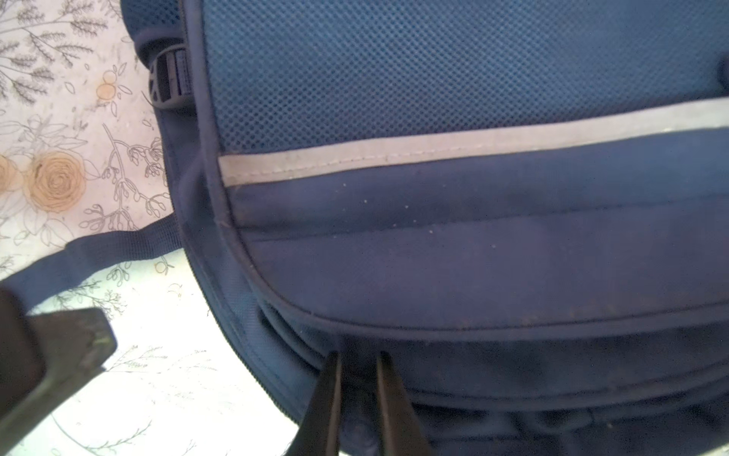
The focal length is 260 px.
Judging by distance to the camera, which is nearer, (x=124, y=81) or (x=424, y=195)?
(x=424, y=195)

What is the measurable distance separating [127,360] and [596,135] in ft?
0.861

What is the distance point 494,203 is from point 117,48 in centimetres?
26.0

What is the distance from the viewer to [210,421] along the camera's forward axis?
163mm

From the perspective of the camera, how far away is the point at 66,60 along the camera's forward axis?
178 mm

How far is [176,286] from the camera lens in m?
0.168

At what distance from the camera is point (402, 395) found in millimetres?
70

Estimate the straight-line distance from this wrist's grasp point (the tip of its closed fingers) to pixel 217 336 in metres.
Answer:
0.119

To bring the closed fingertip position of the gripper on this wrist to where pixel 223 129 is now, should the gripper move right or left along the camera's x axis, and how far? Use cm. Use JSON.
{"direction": "left", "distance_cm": 4.1}

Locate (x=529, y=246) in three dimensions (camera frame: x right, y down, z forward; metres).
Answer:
(0.055, 0.007, 0.083)

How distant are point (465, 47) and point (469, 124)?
0.072 ft

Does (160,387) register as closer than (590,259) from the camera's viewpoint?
No

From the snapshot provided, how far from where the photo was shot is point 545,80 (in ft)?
0.260

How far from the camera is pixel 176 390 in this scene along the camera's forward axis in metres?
0.164

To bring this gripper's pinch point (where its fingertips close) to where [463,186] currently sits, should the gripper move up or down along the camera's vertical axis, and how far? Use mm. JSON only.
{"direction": "up", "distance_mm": 61}

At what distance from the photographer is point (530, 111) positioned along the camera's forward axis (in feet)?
0.261

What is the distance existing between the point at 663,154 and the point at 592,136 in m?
0.023

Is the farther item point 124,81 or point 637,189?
point 124,81

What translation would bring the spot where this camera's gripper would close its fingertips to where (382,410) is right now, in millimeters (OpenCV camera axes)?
(7, -4, -27)

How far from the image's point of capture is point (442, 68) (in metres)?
0.079

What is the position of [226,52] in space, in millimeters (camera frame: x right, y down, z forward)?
(-40, -47, 75)

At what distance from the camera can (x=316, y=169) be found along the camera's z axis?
8.2 cm

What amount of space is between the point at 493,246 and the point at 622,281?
0.039 metres

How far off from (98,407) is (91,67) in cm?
21.3

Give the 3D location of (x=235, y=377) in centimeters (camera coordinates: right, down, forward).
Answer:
(-8.1, 9.4, 16.6)
